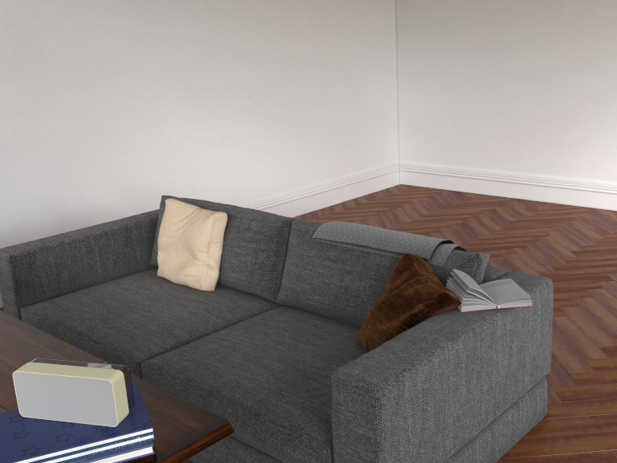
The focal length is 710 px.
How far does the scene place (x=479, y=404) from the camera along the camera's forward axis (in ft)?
8.64

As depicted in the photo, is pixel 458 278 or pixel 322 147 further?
pixel 322 147

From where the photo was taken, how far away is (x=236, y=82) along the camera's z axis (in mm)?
6130

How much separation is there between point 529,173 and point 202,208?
13.6ft

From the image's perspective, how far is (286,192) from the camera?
6.77 m

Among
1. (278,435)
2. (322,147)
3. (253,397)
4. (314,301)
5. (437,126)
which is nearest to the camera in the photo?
(278,435)

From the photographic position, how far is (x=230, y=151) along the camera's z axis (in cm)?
619

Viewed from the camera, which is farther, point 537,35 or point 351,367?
point 537,35

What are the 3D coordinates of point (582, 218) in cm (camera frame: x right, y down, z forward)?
(244, -12, 624)

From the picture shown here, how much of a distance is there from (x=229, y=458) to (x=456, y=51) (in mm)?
5531

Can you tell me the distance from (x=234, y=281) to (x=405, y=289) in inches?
49.6

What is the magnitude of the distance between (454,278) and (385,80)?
5.14 m

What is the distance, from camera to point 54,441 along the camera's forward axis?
1.65m

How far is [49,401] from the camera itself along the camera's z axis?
173 cm

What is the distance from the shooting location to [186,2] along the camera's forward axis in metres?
5.64

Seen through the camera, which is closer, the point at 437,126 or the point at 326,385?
the point at 326,385

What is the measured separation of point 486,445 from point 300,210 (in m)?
4.40

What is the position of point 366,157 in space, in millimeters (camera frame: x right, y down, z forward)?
(628, -794, 7593)

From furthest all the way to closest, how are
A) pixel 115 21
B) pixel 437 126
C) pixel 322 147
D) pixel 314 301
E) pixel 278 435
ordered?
1. pixel 437 126
2. pixel 322 147
3. pixel 115 21
4. pixel 314 301
5. pixel 278 435

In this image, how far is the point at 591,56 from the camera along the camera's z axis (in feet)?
20.6

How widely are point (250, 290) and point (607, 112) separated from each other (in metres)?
4.17

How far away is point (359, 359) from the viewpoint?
7.63 ft

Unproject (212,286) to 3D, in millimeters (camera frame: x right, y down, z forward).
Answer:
(-515, 295, 3831)
